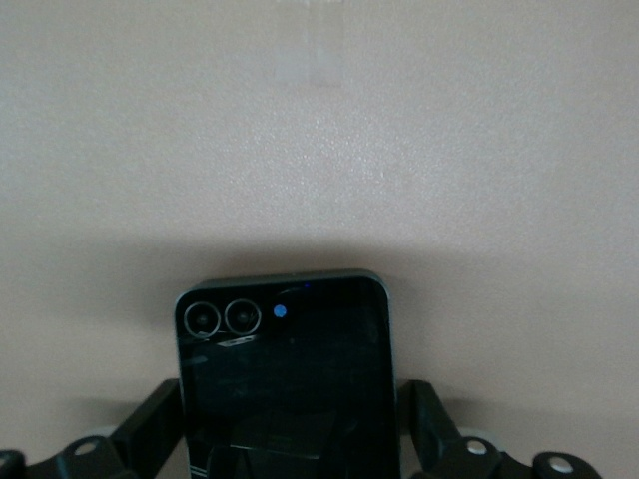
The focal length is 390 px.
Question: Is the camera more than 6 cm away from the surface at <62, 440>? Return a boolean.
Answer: true

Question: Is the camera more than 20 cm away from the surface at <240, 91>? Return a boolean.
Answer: false

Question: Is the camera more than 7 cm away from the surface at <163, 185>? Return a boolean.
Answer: true

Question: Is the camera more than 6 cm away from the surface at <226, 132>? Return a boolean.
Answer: true

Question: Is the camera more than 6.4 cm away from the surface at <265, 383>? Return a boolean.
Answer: true

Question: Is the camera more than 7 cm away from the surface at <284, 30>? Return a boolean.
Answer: true

